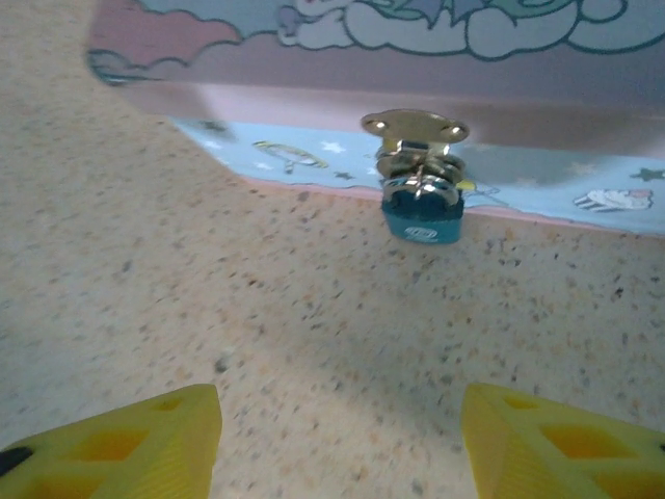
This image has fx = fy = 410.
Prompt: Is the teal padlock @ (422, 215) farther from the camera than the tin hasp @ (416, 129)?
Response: Yes.

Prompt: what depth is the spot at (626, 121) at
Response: Depth: 6.9 cm.

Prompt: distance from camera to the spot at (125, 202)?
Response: 18.7 cm from the camera.

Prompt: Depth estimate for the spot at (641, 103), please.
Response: Its depth is about 6.6 cm.

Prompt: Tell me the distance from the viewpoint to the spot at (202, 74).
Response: I'd estimate 9.1 cm.

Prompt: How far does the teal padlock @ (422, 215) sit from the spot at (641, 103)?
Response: Around 6.2 cm, point to point.

